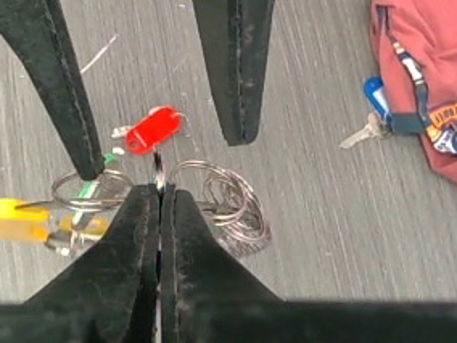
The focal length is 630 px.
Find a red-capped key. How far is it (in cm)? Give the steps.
Pixel: (163, 124)
Edges: (128, 148), (177, 111)
Apparent span = √((177 - 128)² + (148 - 111)²) = 61 px
True span ≈ 4.8 cm
Depth = focal length × true span / apparent span = 630 × 4.8 / 61 = 49.6 cm
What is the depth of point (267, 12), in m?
0.125
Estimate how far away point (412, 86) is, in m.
0.509
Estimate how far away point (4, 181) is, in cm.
48.2
